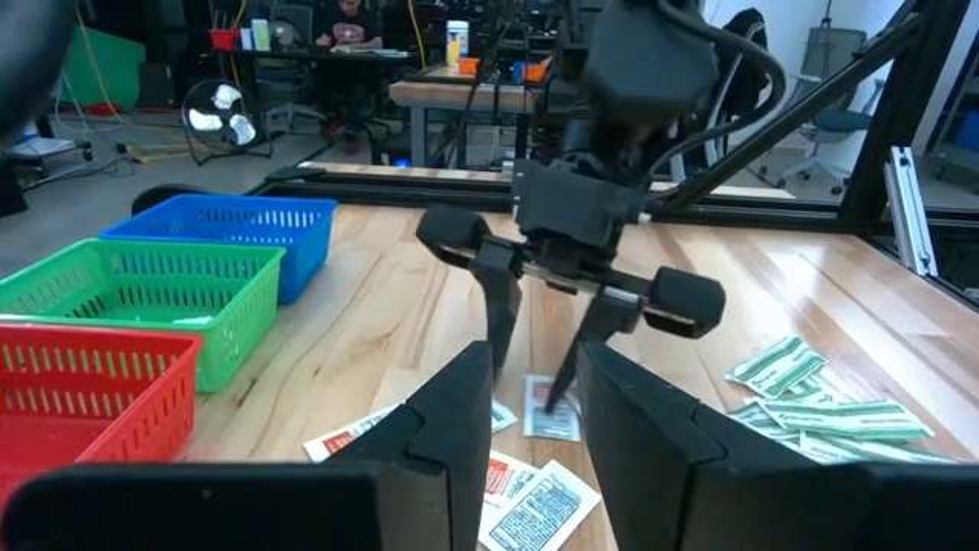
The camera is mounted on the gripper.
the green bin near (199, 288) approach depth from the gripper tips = 25.2 cm
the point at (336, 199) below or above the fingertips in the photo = above
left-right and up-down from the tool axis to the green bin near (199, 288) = left 23.4 cm, down 7.9 cm
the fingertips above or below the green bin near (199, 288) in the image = below
